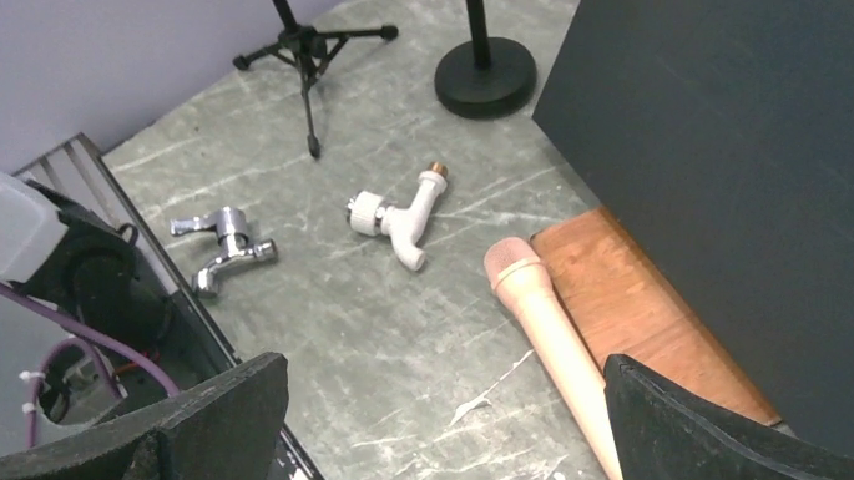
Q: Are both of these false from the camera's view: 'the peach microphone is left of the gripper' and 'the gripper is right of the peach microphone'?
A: yes
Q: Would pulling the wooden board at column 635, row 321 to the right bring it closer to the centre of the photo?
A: no
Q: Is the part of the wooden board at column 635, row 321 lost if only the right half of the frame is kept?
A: no
